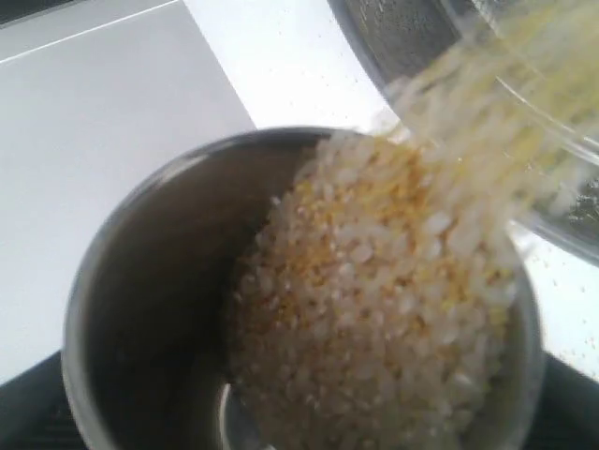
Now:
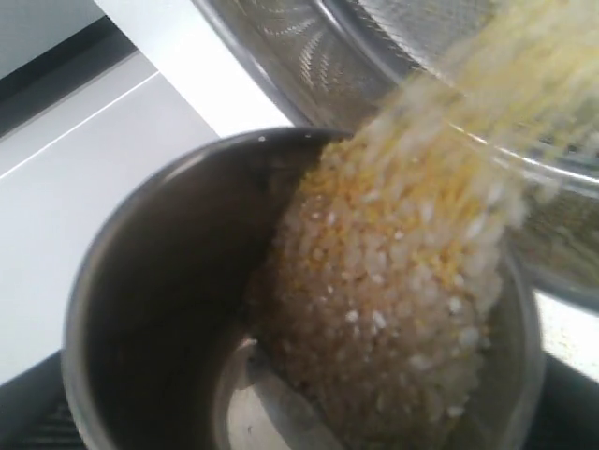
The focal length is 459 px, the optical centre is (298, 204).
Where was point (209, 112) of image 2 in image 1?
[222, 46]
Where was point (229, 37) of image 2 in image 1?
out of view
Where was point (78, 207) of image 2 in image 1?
[53, 119]
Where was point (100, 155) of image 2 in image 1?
[87, 71]
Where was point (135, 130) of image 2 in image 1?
[129, 55]
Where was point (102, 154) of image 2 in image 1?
[90, 71]
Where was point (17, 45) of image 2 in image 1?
out of view
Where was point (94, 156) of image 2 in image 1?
[80, 70]
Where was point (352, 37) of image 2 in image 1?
out of view
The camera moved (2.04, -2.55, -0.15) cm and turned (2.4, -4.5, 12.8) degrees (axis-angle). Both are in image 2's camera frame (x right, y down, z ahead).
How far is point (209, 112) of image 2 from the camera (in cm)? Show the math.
In image 1: (222, 46)
Lens distortion: small
Corrected for the turn = (222, 46) rotated by (-2.4, 4.5, -12.8) degrees = (229, 85)
Parallax in y = 85 − 112 = -27 px
Pixels from centre = 85 − 204 = -119 px
Depth = (focal length × move down − pixels from centre × move ahead) / parallax = (459 × (-2.55) − (-119) × (-0.15)) / (-27) = (-1170.45 − 17.85) / (-27) = -1188.3 / (-27) = 44.0 cm
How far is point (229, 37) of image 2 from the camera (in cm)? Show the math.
In image 1: out of view, so can't triangulate
Depth ≈ 15.5 cm
